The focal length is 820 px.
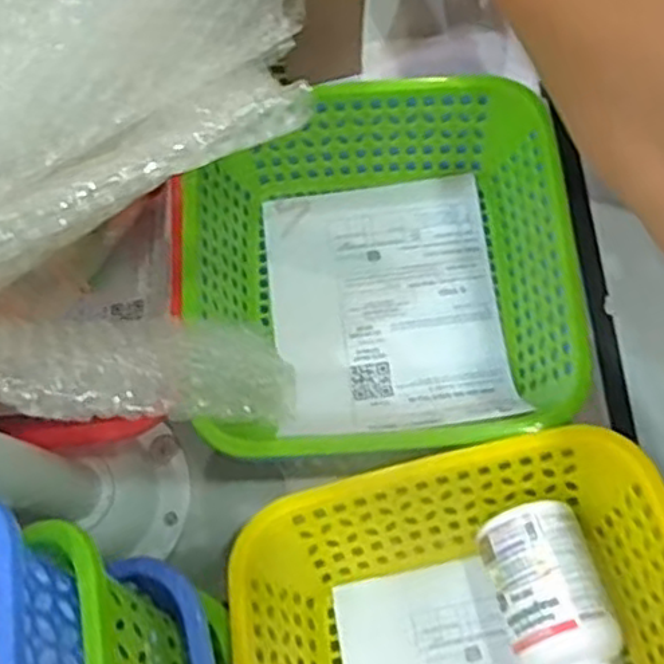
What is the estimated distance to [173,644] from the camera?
0.396 m

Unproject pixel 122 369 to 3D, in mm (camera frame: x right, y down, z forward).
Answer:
(-86, 15, 344)

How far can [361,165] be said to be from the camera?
55.9cm

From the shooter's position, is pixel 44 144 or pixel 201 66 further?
pixel 201 66

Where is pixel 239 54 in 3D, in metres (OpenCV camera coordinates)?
(-0.039, -0.118, 0.342)

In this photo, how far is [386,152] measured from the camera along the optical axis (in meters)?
0.548

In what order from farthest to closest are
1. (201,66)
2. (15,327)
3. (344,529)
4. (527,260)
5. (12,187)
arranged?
(527,260)
(344,529)
(15,327)
(201,66)
(12,187)

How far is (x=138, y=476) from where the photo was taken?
53.2 centimetres

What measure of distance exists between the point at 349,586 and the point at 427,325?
171mm

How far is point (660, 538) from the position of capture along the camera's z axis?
0.401 m

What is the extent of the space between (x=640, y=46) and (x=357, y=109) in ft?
0.733

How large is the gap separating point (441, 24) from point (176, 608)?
46.3 cm

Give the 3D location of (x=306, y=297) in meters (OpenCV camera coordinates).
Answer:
(-0.016, -0.025, 0.544)

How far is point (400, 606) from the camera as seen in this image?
1.549ft

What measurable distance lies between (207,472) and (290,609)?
114 millimetres

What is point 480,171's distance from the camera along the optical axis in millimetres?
556

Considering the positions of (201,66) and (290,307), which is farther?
(290,307)

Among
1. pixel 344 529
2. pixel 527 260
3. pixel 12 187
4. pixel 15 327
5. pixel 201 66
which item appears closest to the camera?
pixel 12 187

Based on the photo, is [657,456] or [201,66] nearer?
[201,66]

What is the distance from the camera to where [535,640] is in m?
0.410

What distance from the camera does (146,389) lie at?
33.7 cm

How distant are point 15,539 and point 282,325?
24.6cm

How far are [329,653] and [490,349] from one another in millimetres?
210
